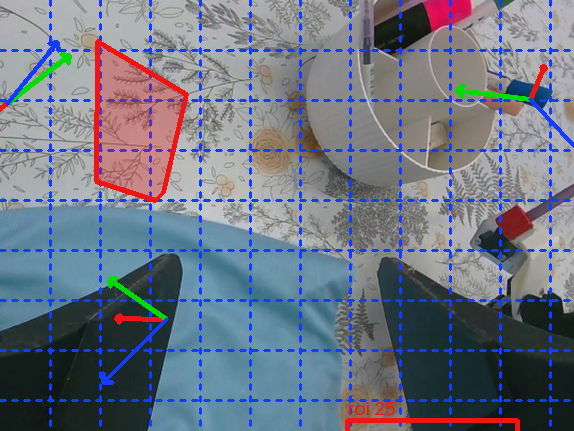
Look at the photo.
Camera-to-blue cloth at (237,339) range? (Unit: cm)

Approx. 30.5 centimeters

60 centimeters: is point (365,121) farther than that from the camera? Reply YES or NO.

NO

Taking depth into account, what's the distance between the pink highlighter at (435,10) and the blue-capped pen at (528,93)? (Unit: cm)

Approx. 10.4 centimeters

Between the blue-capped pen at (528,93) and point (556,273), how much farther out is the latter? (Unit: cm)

Approx. 20.2 centimeters

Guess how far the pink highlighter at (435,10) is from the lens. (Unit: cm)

Approx. 31.0 centimeters

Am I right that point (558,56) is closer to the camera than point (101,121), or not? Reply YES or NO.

NO

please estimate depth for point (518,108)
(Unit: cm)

Approx. 34.1 centimeters

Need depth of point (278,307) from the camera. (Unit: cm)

Approx. 31.7 centimeters

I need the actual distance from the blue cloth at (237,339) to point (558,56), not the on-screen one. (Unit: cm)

Approx. 60.8 centimeters

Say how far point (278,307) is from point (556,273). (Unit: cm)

Approx. 41.6 centimeters

